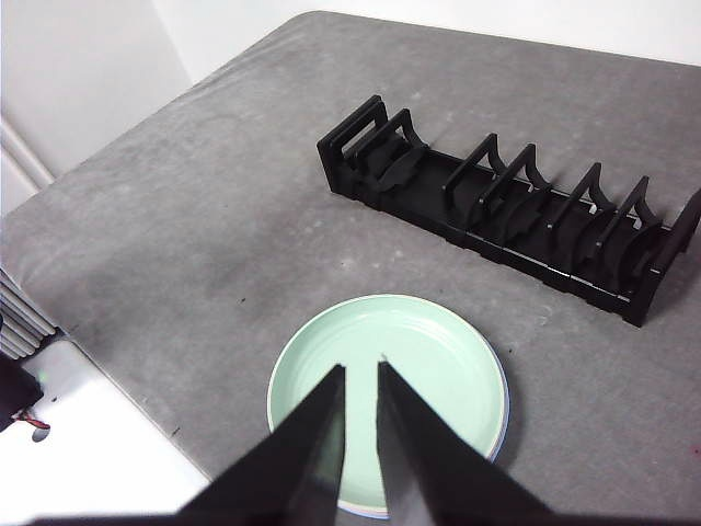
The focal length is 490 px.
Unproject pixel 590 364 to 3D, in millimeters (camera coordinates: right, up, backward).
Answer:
(205, -91, -440)

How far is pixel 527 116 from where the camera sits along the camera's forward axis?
2.247 feet

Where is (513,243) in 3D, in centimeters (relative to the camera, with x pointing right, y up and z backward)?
(16.5, 1.9, -53.0)

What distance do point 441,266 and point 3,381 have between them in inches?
18.56

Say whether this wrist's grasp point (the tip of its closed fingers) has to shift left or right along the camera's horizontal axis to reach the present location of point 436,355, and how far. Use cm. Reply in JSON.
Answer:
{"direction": "right", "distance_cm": 7.2}

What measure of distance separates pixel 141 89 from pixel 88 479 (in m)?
1.404

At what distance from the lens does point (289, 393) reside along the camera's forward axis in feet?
1.509

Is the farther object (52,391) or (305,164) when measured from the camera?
(305,164)

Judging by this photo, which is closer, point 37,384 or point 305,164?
point 37,384

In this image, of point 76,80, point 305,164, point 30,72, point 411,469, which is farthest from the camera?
point 76,80

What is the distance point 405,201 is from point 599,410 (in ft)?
1.040

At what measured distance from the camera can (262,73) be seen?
932mm

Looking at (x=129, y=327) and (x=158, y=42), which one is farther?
(x=158, y=42)

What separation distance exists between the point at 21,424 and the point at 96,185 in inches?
15.96

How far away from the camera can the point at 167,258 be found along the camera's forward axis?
25.52 inches

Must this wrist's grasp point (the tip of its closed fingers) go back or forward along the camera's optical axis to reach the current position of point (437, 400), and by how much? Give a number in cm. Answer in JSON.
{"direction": "forward", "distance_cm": 31.7}

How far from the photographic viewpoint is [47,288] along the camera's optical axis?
65.6 cm

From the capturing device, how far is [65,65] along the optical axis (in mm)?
1380

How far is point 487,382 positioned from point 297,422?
0.373 meters

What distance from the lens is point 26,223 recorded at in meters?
0.766

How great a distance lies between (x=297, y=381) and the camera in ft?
1.533

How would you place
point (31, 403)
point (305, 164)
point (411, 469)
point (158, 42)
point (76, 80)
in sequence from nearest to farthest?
point (411, 469), point (31, 403), point (305, 164), point (76, 80), point (158, 42)

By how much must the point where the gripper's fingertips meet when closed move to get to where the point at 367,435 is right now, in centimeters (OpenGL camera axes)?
(0.6, -12.2, -30.8)

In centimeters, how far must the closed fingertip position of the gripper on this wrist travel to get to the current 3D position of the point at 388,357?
36.0

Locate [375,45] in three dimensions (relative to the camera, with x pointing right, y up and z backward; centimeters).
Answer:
(2.9, 39.8, -91.3)

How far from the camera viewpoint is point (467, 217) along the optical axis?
537 millimetres

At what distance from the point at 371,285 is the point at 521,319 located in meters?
0.162
